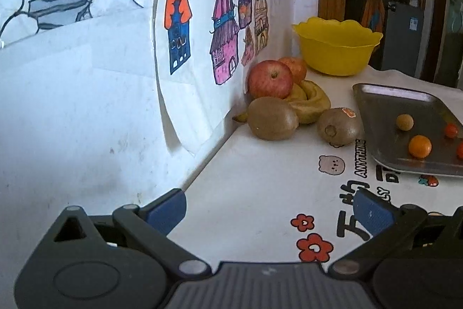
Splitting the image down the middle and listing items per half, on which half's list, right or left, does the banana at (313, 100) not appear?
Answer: left
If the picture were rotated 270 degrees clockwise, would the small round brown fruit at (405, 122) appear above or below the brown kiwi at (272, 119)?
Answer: above
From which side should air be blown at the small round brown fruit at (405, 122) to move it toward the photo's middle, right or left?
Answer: right
